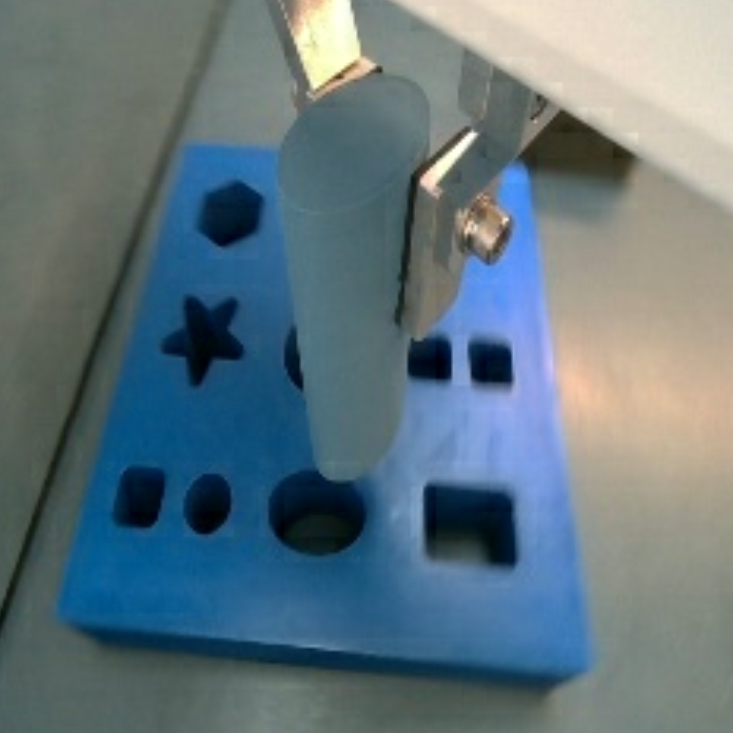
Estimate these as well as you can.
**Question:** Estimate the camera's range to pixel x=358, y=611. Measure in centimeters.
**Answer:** 21.3cm.

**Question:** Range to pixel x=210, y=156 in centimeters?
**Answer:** 32.2cm.

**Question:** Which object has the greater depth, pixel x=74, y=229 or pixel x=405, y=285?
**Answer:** Pixel x=74, y=229.

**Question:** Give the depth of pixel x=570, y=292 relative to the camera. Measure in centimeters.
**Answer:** 34.7cm.

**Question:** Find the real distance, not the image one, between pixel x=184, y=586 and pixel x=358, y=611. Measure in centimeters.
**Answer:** 7.7cm.

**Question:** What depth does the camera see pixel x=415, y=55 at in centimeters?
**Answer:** 45.4cm.

